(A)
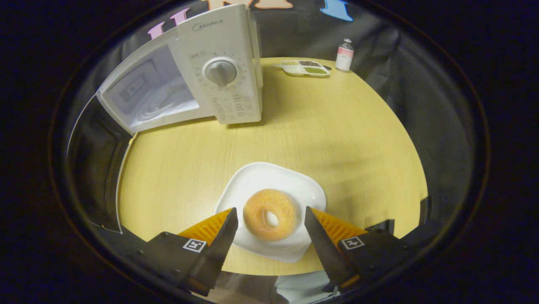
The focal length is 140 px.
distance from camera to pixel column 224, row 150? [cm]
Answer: 21.6 cm
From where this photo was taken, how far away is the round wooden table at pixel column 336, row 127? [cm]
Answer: 22.2 cm
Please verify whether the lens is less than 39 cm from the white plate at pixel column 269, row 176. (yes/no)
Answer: yes
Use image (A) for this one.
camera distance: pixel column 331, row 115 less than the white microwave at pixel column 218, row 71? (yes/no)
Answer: no
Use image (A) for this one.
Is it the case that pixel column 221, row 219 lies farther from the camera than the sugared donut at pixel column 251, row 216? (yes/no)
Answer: no
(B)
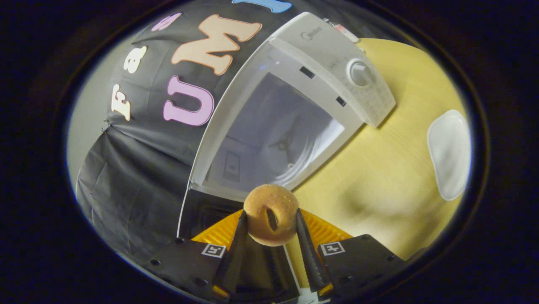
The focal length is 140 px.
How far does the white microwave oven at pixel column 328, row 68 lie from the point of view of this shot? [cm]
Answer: 11.1 cm
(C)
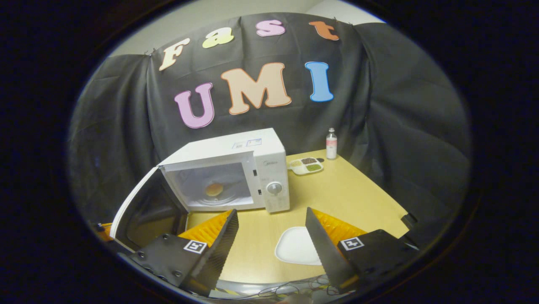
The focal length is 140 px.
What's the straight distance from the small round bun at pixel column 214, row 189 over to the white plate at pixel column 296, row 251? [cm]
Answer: 39.6 cm
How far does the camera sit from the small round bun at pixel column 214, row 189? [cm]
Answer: 48.9 cm
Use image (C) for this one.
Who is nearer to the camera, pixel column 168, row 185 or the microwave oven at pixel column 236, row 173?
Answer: pixel column 168, row 185
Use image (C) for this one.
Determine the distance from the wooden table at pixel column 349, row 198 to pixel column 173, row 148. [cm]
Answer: 104.9 cm
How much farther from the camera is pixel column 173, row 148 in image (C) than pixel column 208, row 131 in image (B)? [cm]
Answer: 57.7 cm
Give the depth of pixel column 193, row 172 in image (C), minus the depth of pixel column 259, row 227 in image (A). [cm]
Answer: 43.9 cm
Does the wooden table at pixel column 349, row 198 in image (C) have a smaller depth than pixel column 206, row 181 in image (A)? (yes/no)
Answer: no
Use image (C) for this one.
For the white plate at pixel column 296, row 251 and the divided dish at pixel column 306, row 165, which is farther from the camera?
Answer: the divided dish
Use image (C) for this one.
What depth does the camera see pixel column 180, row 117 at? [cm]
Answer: 68.0 cm
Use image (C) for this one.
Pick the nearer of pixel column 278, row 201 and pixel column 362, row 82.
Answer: pixel column 278, row 201
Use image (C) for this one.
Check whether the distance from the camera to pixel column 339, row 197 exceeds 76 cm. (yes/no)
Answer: no
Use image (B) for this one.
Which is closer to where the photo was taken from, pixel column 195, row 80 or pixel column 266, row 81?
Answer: pixel column 266, row 81
